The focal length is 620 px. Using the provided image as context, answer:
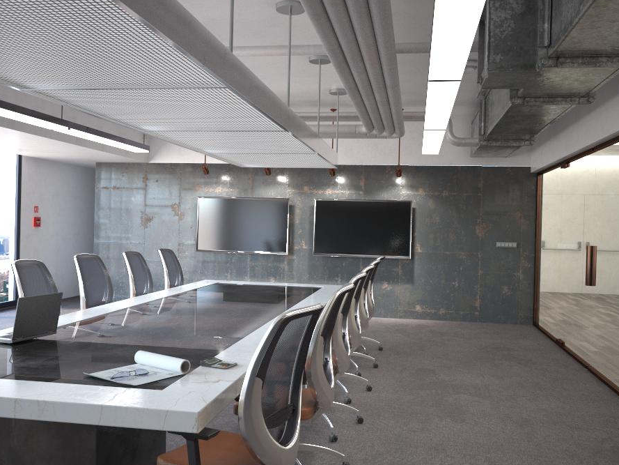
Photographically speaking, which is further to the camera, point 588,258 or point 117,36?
point 588,258

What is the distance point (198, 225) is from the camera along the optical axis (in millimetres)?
10674

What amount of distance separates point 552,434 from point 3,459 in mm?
3662

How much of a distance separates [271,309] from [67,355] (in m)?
2.28

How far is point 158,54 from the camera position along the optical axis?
2.99 meters

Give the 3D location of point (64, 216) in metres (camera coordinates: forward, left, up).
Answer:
(11.72, 4.63, 0.30)

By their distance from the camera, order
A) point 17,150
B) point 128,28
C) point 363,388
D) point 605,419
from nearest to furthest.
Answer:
point 128,28
point 605,419
point 363,388
point 17,150

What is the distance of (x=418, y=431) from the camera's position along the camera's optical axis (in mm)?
4589

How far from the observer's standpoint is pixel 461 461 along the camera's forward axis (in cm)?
402

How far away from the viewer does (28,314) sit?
381 centimetres

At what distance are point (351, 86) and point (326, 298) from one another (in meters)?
2.18

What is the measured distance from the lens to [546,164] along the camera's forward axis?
8695mm

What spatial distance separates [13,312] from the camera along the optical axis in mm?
9879

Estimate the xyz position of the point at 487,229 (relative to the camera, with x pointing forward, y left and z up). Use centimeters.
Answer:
(998, -289, 6)

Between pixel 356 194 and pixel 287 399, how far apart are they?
24.9 ft

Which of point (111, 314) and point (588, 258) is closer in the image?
point (111, 314)

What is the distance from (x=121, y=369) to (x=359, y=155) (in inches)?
301

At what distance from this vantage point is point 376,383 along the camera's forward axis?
19.6ft

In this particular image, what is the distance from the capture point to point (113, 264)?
11084 millimetres

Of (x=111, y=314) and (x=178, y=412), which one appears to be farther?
(x=111, y=314)

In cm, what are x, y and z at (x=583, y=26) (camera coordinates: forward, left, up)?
(349, -156, 117)

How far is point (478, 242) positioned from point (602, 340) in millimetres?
3821

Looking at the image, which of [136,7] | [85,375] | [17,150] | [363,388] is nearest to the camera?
[136,7]
